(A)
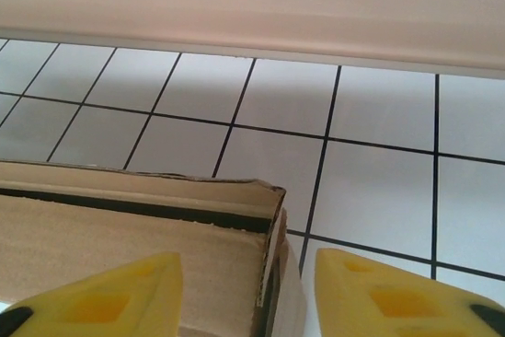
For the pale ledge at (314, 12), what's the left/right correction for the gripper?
right: 3 inches
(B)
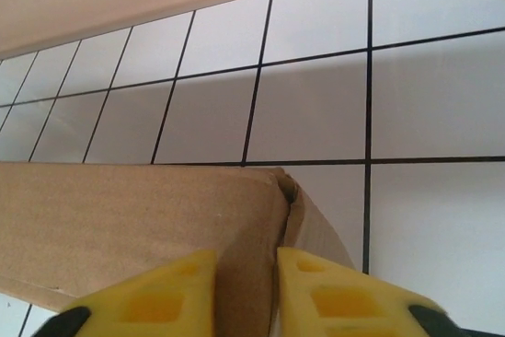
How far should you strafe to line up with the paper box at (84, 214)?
left: 2 inches
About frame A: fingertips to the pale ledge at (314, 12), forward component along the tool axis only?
about 14 inches
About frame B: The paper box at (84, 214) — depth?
about 5 inches
